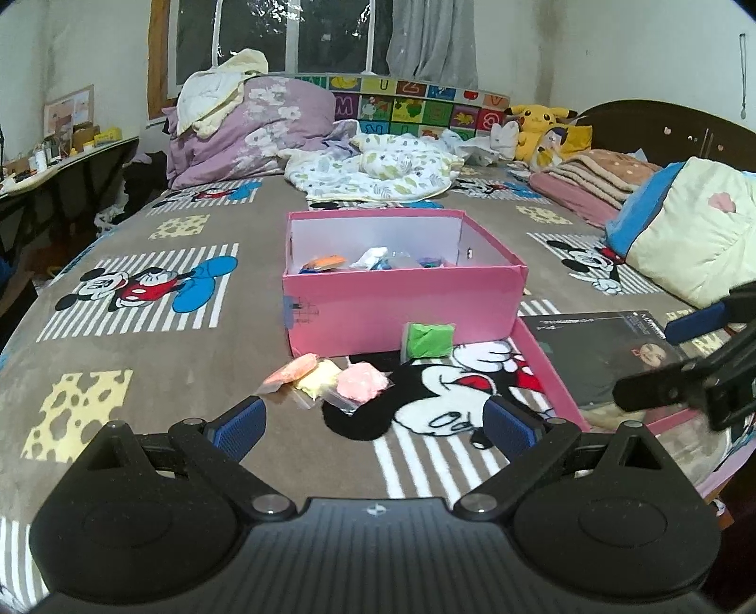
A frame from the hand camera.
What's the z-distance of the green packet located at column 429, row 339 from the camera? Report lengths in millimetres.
403 millimetres
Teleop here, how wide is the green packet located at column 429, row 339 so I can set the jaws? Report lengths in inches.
1.6 inches
